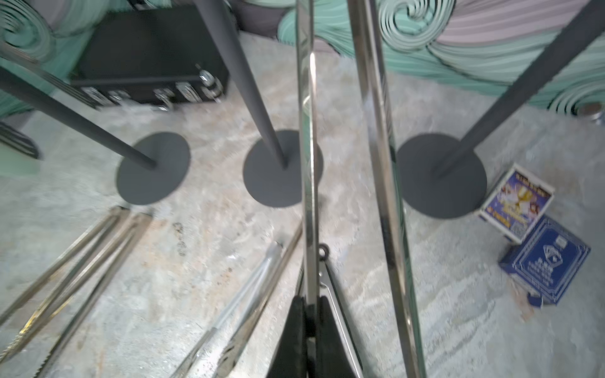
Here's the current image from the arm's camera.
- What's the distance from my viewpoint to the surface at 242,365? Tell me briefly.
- Looks like 27.6 centimeters.
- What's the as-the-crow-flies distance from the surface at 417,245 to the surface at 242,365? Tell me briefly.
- Best guess: 28.4 centimeters.
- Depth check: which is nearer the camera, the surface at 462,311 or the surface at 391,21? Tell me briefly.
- Looks like the surface at 462,311.
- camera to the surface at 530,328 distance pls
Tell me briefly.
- 26.8 centimeters or so.
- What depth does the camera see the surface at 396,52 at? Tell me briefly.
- Around 42.5 centimeters.
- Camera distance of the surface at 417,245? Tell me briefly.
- That's 31.1 centimeters.
